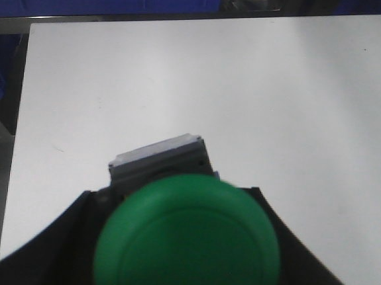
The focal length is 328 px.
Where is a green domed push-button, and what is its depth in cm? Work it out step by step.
Pixel: (187, 245)
Opposite edges: (99, 237), (277, 237)
Size in the image = 277 - 99 = 178 px
Actual size: about 4.4 cm
Distance from the camera = focal length * actual size / size in the image = 328 * 4.4 / 178 = 8.1 cm
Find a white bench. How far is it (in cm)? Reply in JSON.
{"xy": [232, 83], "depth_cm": 44.3}
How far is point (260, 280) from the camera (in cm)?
7.6
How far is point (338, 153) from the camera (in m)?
0.40
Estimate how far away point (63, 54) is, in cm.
45.1
